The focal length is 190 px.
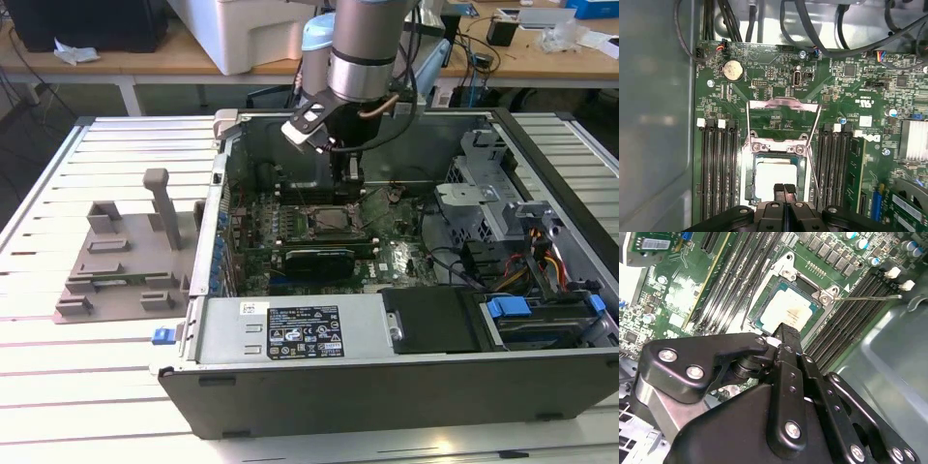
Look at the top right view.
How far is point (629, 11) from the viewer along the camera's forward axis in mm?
109

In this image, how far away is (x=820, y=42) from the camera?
166mm

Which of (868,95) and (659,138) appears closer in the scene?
(659,138)

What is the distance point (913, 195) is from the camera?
0.551 ft

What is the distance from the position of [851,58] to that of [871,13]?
62mm

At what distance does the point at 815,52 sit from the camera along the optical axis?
184mm

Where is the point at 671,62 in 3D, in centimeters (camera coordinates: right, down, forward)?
(-8.5, -4.7, 15.9)

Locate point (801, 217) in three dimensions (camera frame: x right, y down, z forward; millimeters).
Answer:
(15, 51, 99)

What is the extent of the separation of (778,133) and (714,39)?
12.9cm

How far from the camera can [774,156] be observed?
207 millimetres

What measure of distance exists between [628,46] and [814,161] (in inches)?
7.38

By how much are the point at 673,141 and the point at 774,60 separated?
12.7cm

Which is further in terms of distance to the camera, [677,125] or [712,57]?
[712,57]

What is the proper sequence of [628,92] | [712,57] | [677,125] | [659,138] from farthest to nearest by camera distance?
[712,57] → [677,125] → [659,138] → [628,92]

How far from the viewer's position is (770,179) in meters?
0.205

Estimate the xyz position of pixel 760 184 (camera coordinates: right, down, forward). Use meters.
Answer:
(-0.013, 0.070, 0.205)

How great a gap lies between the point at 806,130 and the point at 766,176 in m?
0.066

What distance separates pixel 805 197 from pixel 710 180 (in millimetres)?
107

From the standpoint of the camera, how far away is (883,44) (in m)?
0.191

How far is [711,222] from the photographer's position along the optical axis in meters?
0.093

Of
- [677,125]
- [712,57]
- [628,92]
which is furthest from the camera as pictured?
[712,57]

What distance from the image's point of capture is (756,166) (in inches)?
8.11
